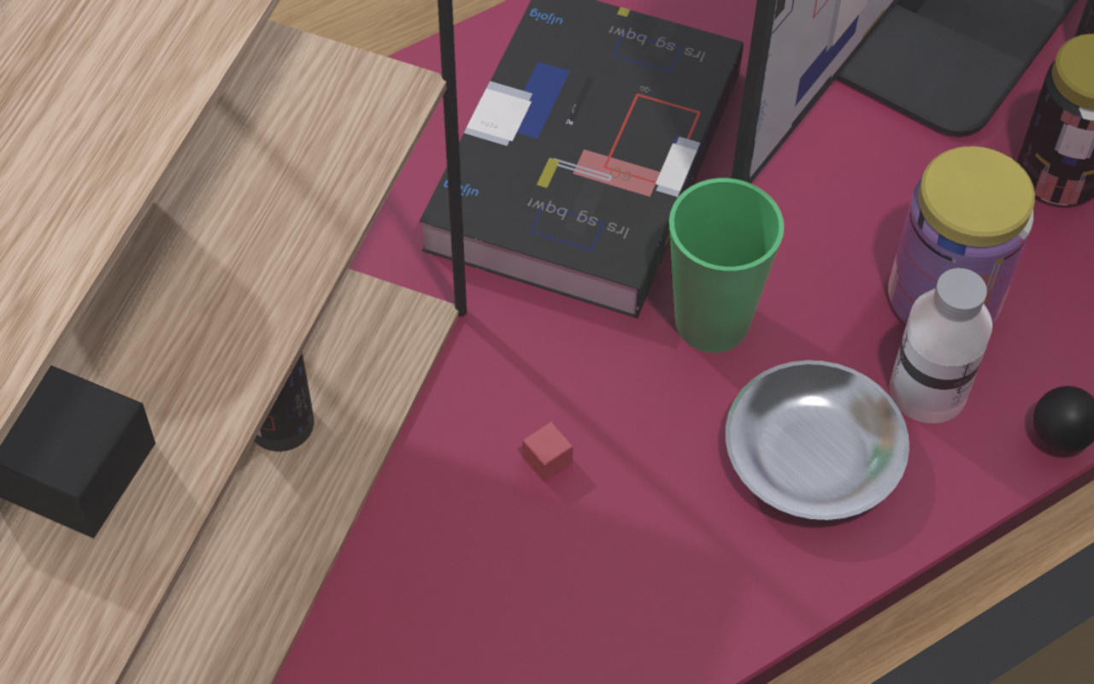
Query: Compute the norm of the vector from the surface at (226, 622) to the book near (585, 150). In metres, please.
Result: 0.41 meters
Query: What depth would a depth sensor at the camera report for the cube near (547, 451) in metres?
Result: 1.23 meters
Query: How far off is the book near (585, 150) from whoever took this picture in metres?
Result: 1.34 meters
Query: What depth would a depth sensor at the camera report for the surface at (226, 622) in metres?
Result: 1.18 meters
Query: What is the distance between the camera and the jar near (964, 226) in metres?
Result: 1.20 meters
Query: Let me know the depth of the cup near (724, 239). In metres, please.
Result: 1.28 meters
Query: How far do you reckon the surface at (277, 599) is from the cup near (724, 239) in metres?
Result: 0.37 meters
